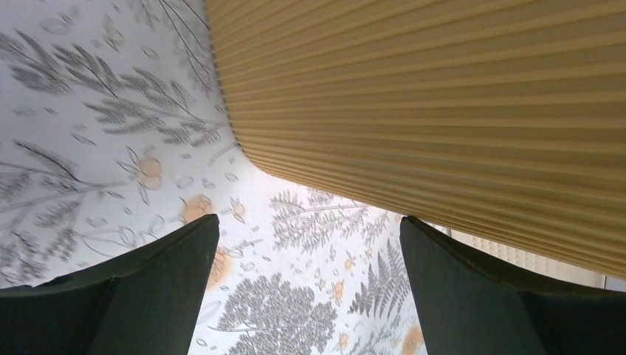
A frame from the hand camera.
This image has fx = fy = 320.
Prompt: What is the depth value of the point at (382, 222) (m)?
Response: 0.337m from the camera.

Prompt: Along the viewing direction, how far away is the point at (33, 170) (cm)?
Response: It's 14.2cm away.

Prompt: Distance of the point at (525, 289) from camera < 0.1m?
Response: yes

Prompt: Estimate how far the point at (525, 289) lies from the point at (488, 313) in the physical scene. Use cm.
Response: They're about 1.3cm apart.

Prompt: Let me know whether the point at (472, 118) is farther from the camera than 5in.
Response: no

